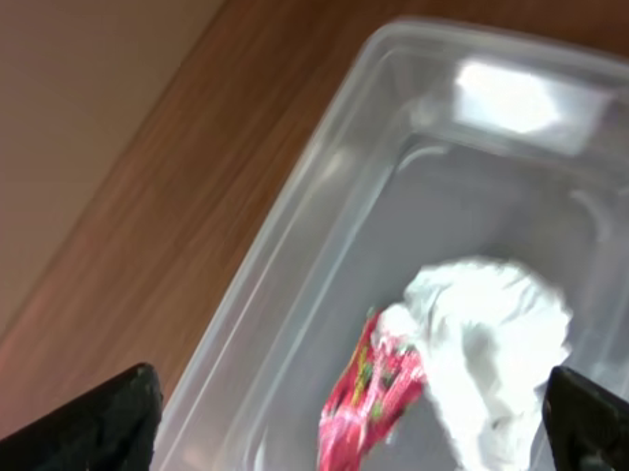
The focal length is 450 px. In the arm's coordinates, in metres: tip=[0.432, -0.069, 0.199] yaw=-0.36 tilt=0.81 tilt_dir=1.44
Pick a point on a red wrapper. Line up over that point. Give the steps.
Red wrapper: pixel (378, 388)
Where the gripper would land: (424, 387)
Error right in the picture ≈ -0.028 m
Error up in the picture ≈ -0.001 m
Picture right, in the arm's axes = (cos(yaw), sin(yaw)) = (cos(-0.36), sin(-0.36)) = (0.936, -0.352)
Picture up, in the arm's axes = (-sin(yaw), cos(yaw)) = (0.352, 0.936)
Move = error right × picture right + error up × picture up = -0.028 × (0.936, -0.352) + (-0.001) × (0.352, 0.936) = (-0.027, 0.009) m
New position = tip + move = (0.432, -0.069) + (-0.027, 0.009) = (0.405, -0.060) m
Distance to move = √((-0.027)² + 0.009²) = 0.028 m
Lined up before moving (within 0.02 m)? 0.028 ≥ 0.02, so no
